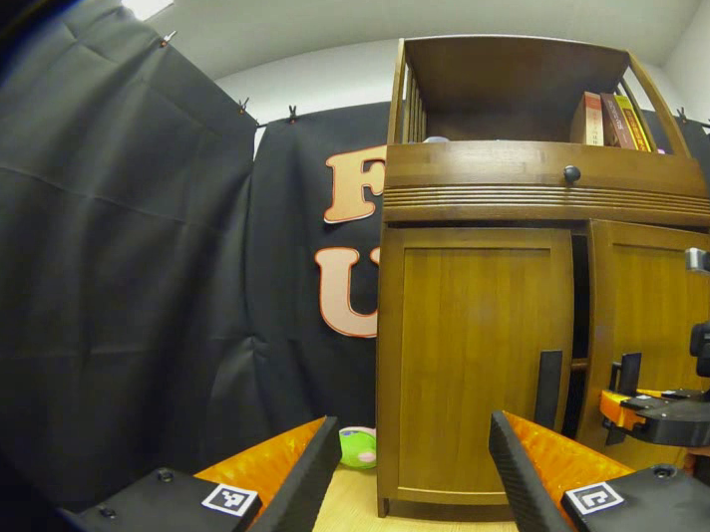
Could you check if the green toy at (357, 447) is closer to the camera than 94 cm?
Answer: Yes
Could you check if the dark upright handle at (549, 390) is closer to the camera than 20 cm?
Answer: No
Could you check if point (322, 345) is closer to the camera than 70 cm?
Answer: No
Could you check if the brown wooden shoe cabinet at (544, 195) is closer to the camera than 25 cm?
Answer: No
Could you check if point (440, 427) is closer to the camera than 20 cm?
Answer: No
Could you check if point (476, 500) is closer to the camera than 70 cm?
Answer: Yes
